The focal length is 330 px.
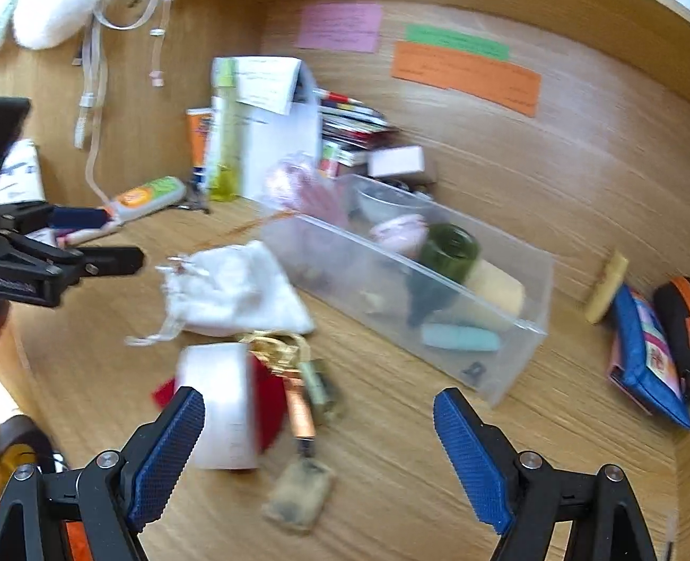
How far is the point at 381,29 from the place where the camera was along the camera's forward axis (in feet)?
1.247

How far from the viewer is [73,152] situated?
11.65 inches

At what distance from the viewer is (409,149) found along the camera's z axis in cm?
38.4

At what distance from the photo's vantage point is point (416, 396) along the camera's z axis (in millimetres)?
218

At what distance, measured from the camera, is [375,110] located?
44.9 centimetres

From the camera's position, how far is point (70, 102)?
25.8cm

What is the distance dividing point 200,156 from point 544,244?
1.749 feet

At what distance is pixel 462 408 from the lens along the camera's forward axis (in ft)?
0.307

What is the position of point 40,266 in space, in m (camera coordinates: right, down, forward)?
(-0.148, -0.011, 0.109)

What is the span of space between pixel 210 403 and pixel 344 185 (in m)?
0.322

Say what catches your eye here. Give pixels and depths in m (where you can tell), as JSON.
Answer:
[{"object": "white drawstring pouch", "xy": [233, 288], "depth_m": 0.222}, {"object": "blue pouch", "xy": [652, 357]}, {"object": "white jar", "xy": [222, 411], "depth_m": 0.120}, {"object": "small tag", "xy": [299, 495], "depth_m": 0.136}, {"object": "orange-trimmed case", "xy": [689, 326]}, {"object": "clear plastic box", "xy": [408, 294]}]

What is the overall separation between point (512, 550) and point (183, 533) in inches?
5.95

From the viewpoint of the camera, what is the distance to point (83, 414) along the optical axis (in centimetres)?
14.7

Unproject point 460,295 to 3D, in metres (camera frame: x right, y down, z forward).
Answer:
(0.074, 0.009, 0.203)

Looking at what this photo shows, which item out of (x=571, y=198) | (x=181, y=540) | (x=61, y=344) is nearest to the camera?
(x=181, y=540)

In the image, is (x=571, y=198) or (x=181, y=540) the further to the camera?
(x=571, y=198)

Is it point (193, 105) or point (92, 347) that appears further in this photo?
point (193, 105)

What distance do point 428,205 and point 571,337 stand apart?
0.747 ft
